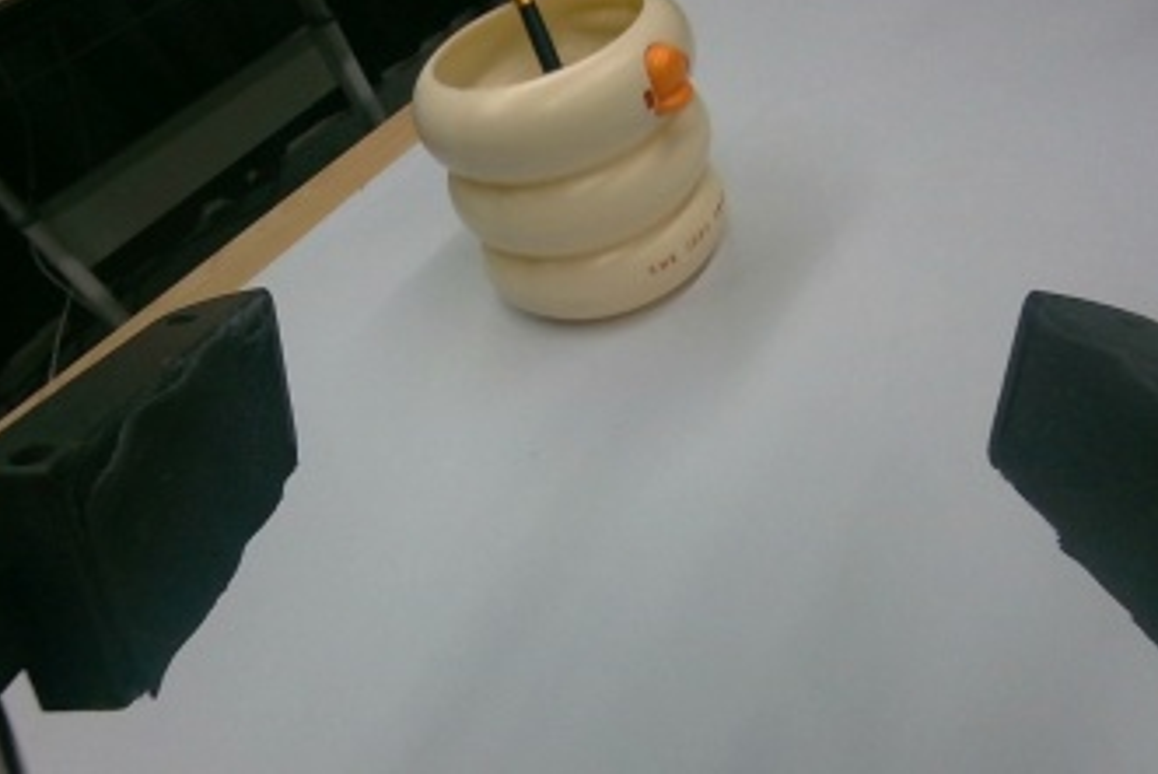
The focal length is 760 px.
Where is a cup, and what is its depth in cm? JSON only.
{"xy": [568, 148], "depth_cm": 24.4}
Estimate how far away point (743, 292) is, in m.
0.292
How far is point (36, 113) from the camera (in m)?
1.421
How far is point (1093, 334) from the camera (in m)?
0.078
